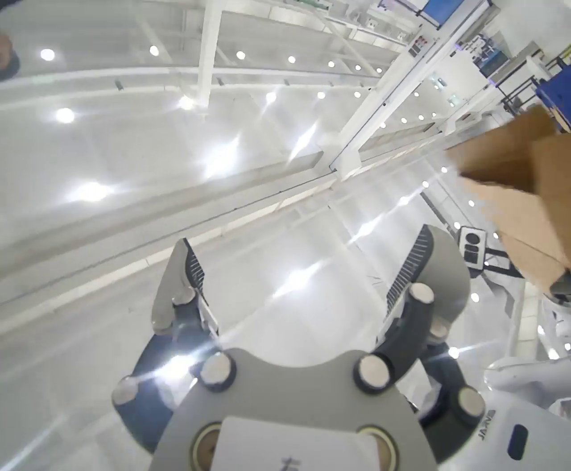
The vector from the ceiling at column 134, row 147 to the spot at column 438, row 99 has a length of 7.11 metres.
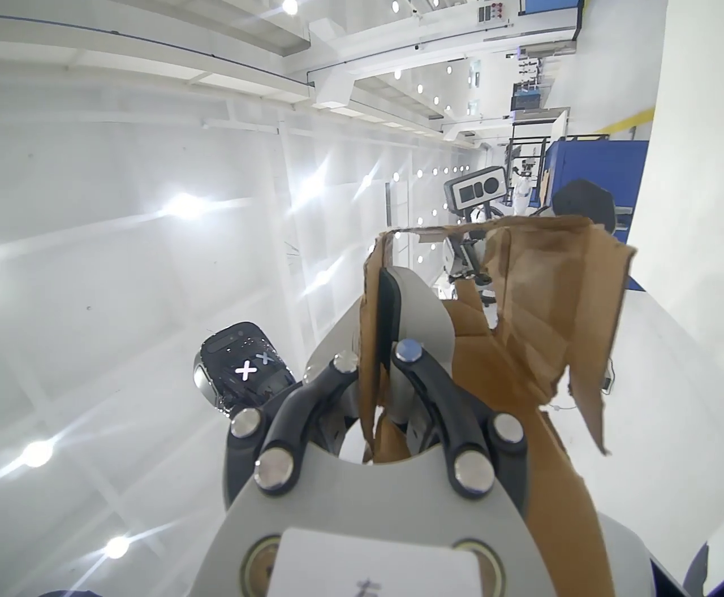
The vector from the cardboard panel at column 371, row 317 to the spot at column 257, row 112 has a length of 4.42 metres.
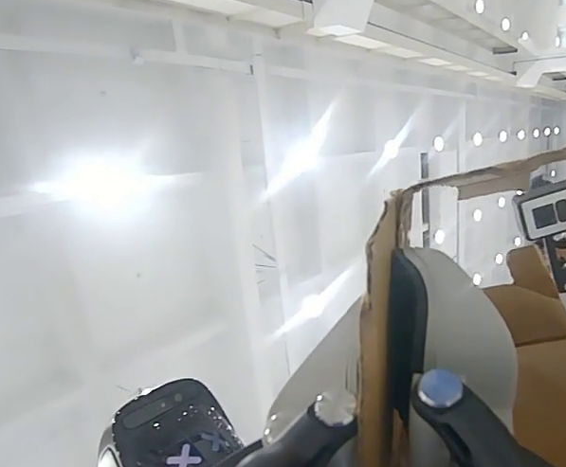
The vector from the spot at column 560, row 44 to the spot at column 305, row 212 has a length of 4.52 metres.
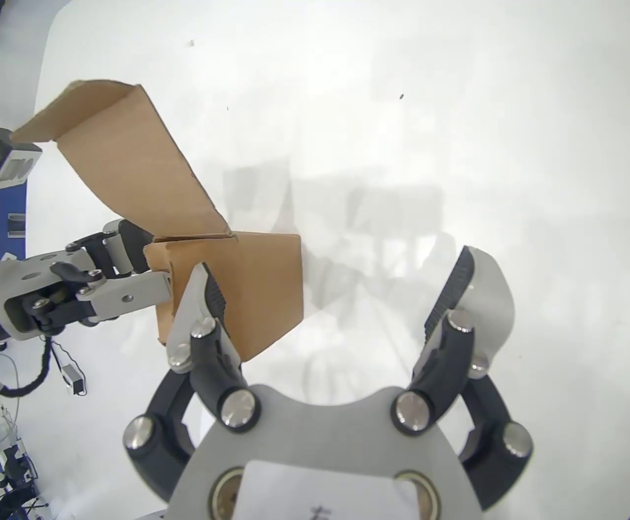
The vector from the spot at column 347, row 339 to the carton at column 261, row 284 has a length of 0.09 metres.
